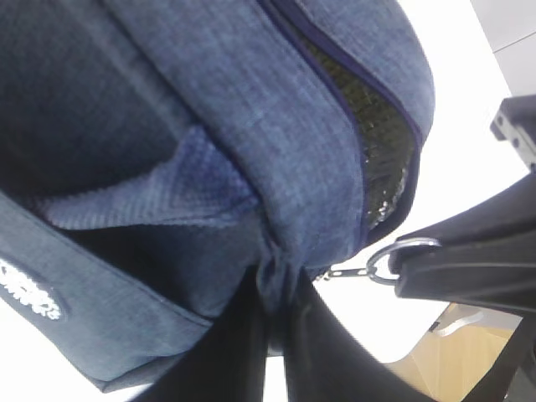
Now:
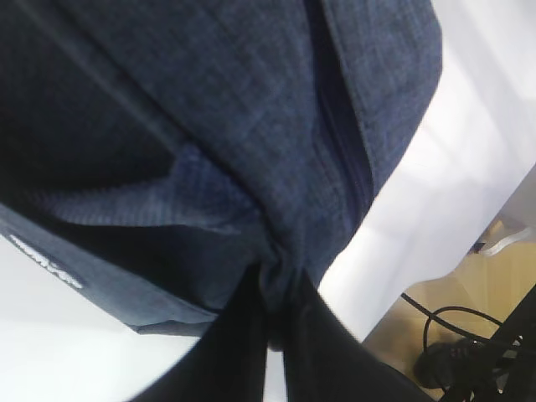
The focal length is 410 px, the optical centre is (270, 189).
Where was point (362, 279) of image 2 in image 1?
hidden
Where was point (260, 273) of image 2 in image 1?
on the gripper
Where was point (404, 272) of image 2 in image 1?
hidden
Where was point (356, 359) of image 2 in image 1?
on the gripper
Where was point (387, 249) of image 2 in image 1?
hidden
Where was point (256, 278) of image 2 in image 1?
on the gripper
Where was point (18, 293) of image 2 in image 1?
out of view
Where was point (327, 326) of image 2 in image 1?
on the gripper
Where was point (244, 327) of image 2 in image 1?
on the gripper
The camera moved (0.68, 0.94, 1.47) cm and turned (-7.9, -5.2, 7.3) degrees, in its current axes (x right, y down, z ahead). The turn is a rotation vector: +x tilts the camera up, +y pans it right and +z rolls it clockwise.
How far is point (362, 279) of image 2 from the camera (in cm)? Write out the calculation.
In image 1: hidden, so can't triangulate
Depth ≈ 27.3 cm
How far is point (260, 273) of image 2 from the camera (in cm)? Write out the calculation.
In image 1: it moves with the camera, so can't triangulate
Depth ≈ 10.8 cm
